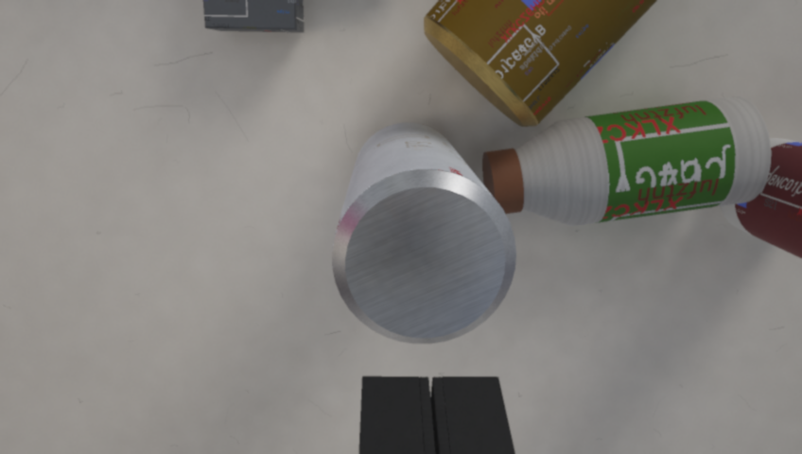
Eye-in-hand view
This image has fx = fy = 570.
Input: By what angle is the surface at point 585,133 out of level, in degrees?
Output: 54
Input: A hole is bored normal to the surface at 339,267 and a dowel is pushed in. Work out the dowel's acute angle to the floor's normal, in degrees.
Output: 45
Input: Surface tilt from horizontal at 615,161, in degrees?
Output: 19
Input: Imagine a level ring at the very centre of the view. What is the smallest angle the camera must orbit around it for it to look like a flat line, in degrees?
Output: 74
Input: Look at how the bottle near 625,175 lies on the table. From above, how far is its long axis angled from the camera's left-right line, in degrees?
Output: 8
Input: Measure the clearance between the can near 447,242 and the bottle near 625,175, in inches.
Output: 0.4
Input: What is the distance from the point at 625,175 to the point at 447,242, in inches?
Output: 4.7
